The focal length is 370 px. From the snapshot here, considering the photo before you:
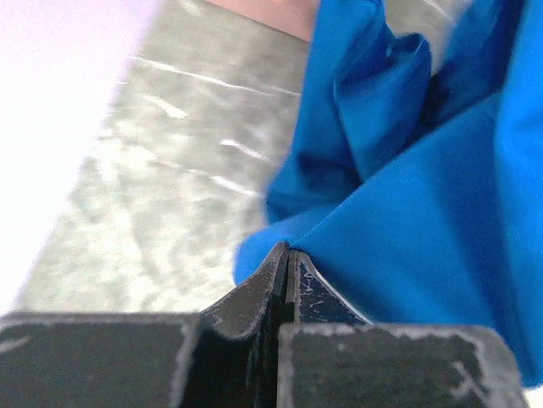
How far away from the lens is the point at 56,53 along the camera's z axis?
383 millimetres

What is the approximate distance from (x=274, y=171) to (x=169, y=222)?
0.130 metres

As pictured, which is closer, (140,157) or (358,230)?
(358,230)

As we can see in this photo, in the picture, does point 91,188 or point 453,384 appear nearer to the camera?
point 453,384

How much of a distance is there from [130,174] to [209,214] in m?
0.112

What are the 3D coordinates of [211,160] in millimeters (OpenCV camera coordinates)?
(-62, -46, 400)

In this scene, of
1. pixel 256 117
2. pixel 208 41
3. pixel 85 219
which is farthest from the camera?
pixel 85 219

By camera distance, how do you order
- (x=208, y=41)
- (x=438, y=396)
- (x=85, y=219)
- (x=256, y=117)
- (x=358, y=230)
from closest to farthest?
(x=438, y=396) < (x=358, y=230) < (x=256, y=117) < (x=208, y=41) < (x=85, y=219)

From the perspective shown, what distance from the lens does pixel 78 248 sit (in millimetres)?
457

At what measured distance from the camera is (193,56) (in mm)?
418

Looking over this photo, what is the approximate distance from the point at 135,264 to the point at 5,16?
0.253 metres

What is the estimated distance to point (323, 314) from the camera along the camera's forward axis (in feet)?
0.258

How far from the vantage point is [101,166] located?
0.453m

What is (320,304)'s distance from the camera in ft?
0.277

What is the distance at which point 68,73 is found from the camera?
0.401m

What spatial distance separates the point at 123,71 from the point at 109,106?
45 millimetres

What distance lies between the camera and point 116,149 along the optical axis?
0.447 m

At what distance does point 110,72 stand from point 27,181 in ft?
0.494

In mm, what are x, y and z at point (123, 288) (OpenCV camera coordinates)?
(-163, 94, 429)

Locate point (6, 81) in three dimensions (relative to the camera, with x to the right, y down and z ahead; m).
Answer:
(-0.240, -0.111, 0.361)

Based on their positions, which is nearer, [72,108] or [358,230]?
[358,230]

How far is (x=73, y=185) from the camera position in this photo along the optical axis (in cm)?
46.7

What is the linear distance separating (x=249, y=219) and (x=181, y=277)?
0.324 feet
